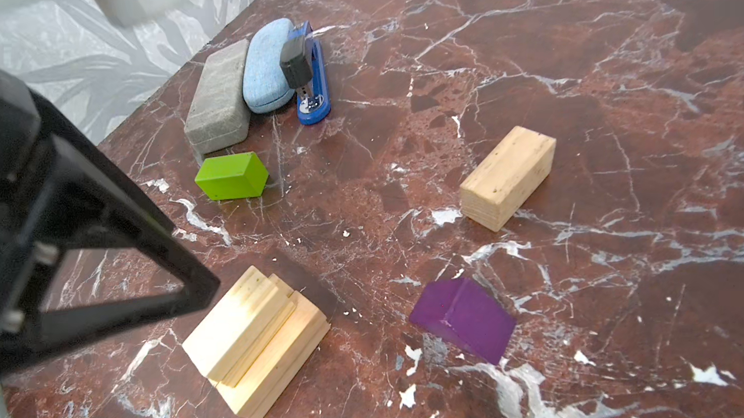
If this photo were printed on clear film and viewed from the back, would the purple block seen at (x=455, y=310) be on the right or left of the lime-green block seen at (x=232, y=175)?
left
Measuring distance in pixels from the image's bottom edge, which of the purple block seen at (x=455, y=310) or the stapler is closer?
the purple block
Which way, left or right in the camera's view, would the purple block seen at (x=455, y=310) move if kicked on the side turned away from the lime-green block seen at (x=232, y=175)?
left
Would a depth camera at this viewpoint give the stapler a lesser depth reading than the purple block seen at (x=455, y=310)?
no
